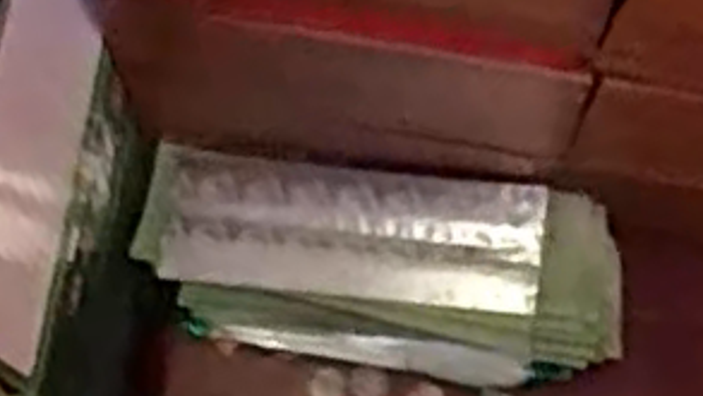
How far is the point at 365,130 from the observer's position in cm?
85.1

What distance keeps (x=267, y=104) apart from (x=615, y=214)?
0.234 meters

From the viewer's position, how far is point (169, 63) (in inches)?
31.24

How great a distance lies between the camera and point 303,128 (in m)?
0.861

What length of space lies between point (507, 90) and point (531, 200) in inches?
5.14

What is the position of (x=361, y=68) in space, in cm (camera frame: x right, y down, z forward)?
(0.5, -6.5, 76.3)

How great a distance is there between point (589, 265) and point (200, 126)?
0.243m

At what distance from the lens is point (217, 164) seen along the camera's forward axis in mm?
913

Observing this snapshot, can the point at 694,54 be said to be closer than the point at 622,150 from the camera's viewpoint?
Yes

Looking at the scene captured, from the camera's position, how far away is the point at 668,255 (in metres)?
0.918

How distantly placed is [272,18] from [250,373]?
271mm

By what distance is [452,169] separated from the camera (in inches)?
34.55

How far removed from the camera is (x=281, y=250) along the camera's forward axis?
87.2 cm

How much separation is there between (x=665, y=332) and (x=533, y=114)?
20.5cm

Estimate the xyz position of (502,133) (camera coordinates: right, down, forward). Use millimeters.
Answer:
(81, -35, 805)

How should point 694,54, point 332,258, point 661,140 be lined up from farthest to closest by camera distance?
point 332,258 > point 661,140 > point 694,54

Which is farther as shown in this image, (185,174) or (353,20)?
(185,174)

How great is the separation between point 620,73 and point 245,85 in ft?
0.661

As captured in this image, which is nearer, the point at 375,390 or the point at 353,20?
the point at 353,20

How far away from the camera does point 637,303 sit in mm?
917

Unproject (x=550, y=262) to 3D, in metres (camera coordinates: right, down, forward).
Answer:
(0.115, 0.037, 0.867)

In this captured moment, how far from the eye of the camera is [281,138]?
888mm

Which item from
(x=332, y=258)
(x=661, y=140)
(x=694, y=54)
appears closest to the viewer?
(x=694, y=54)
